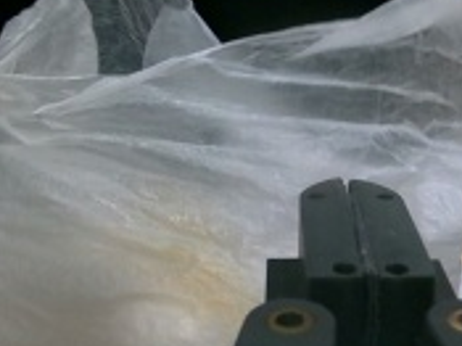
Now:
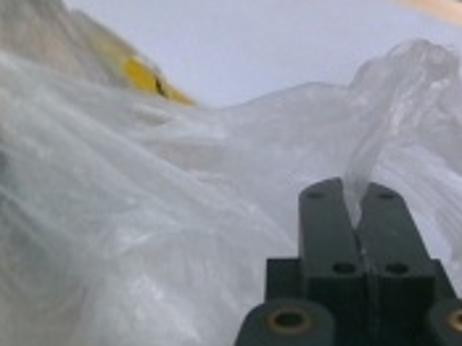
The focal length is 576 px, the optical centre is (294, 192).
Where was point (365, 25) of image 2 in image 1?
hidden
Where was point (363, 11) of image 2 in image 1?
hidden
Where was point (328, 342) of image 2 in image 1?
on the gripper
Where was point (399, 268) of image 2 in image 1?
on the gripper
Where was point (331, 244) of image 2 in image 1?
on the gripper
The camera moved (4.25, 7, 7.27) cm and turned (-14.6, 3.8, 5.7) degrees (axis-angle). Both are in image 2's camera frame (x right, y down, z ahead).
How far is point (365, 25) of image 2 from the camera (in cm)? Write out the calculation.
In image 1: hidden, so can't triangulate
Depth: about 41.4 cm
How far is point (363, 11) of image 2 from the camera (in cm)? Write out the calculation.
In image 1: hidden, so can't triangulate
Depth: about 42.8 cm
